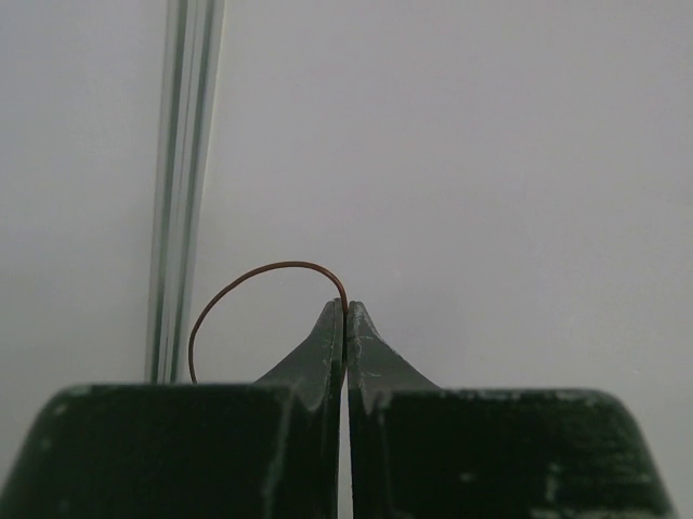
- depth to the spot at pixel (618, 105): 10.9 in
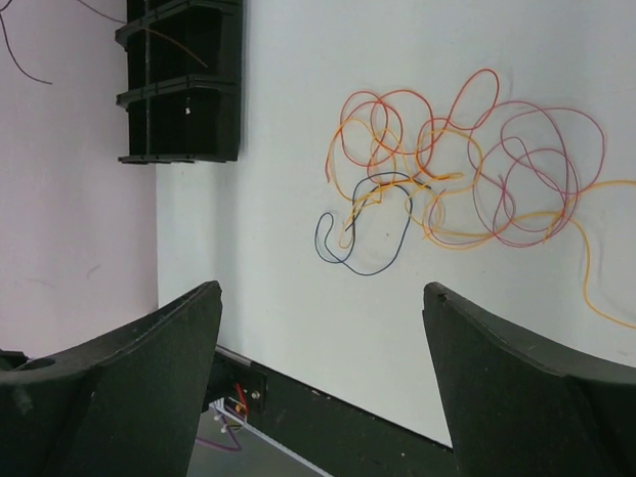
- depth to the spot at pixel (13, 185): 28.1 in
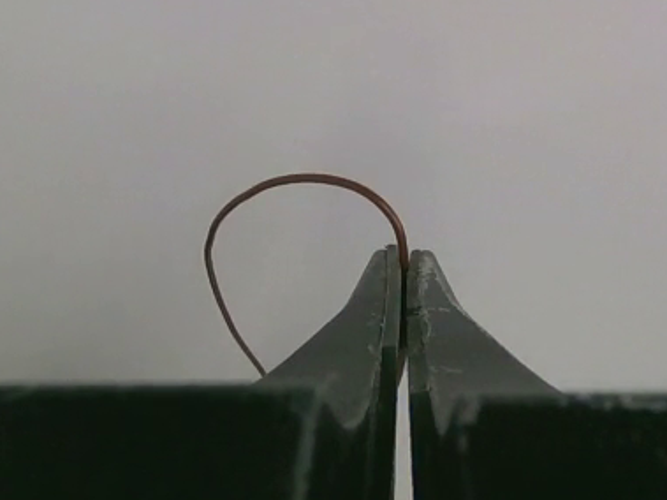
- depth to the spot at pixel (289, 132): 17.8 in
